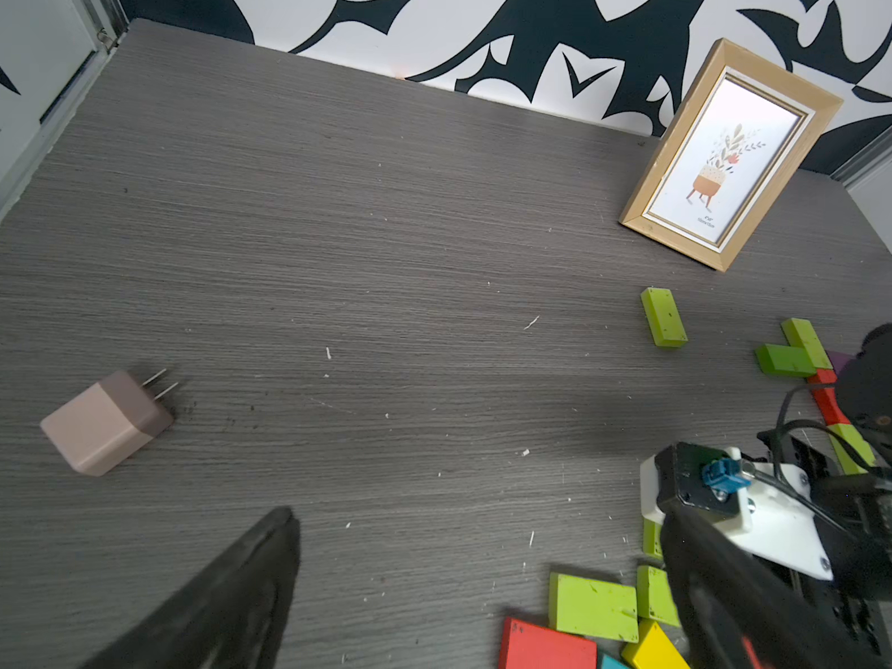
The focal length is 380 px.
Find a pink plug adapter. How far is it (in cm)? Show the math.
Position in the image: (104, 425)
Edges: (93, 384), (139, 447)
Apparent size = √((139 - 93)² + (447 - 384)²) = 78 px
Physical size ≈ 4.5 cm
Depth = focal length × physical size / apparent size = 380 × 4.5 / 78 = 21.9 cm
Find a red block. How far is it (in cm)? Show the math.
Position in the image: (533, 646)
Edges: (501, 643), (595, 643)
Apparent size = 595 - 501 = 94 px
Physical size ≈ 6.1 cm
Depth = focal length × physical size / apparent size = 380 × 6.1 / 94 = 24.7 cm
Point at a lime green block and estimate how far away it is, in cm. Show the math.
Position in the image: (594, 608)
Edges: (549, 600), (636, 614)
Apparent size = √((636 - 549)² + (614 - 600)²) = 88 px
Physical size ≈ 6.1 cm
Depth = focal length × physical size / apparent size = 380 × 6.1 / 88 = 26.3 cm
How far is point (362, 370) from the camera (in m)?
0.302
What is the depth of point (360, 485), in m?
0.264
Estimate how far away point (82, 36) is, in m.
0.436
